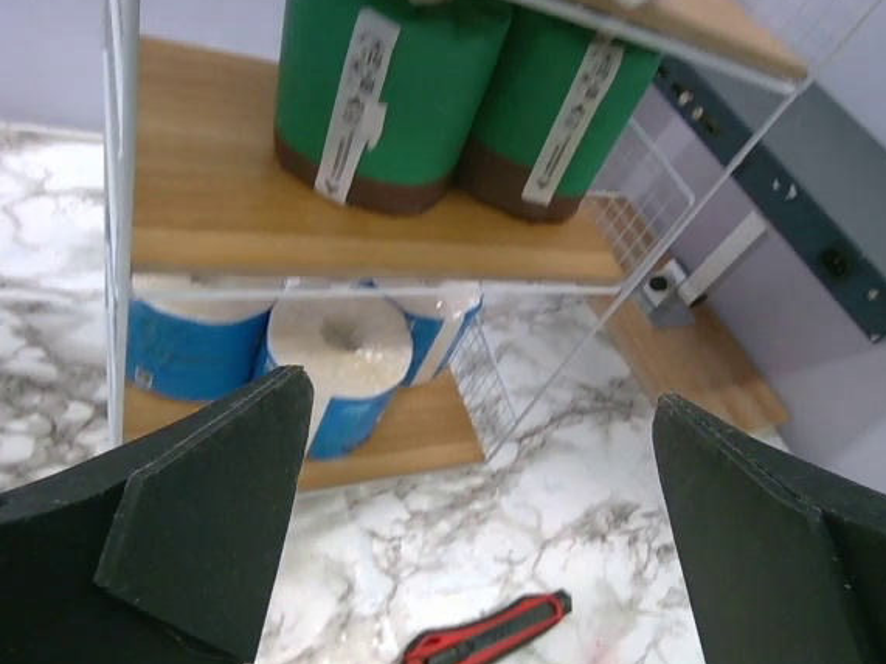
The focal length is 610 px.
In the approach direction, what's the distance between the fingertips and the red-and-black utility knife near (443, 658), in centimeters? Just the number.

1.8

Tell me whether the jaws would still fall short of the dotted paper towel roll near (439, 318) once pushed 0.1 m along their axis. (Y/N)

Y

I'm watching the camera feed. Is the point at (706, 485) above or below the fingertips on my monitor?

below

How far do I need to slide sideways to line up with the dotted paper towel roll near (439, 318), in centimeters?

4.4 left

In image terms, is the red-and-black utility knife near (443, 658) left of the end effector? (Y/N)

Y

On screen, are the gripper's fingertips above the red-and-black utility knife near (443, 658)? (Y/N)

Y

